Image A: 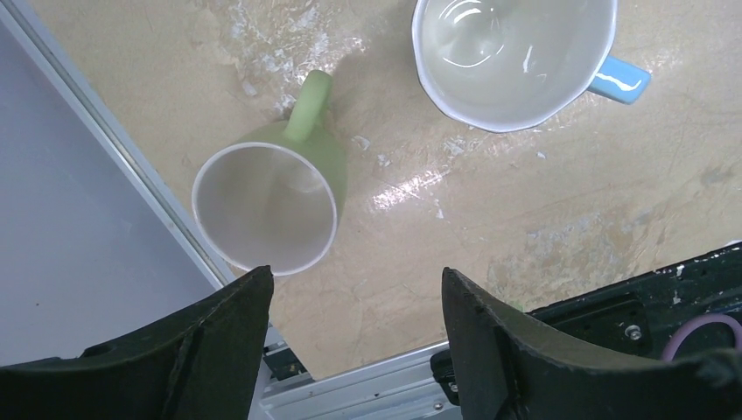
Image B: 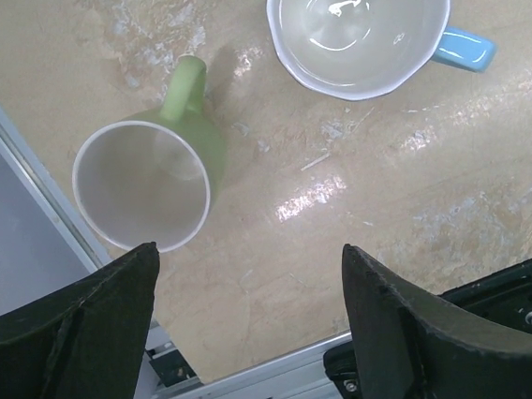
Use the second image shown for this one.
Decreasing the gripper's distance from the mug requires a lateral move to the right.
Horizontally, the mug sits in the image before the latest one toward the right.
